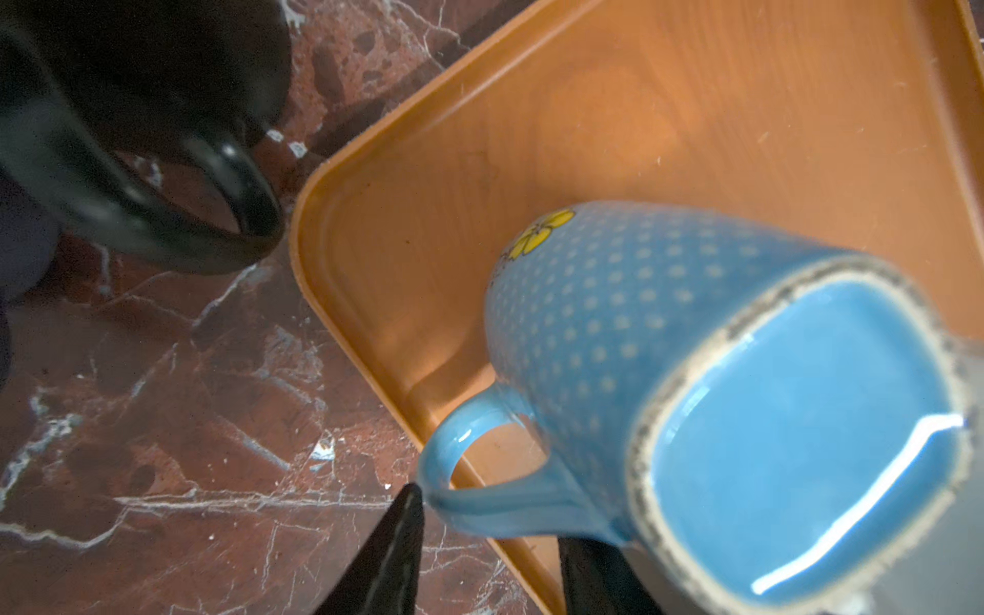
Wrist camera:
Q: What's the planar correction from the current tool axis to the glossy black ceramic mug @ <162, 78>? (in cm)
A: Left 8cm; up 10cm
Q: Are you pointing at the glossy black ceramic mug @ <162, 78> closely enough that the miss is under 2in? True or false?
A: False
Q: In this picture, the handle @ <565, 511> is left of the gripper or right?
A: Right
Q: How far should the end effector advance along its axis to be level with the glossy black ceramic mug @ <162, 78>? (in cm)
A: Approx. 4cm
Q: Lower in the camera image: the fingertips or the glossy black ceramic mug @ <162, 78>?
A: The fingertips
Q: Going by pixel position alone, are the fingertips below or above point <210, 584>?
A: Above
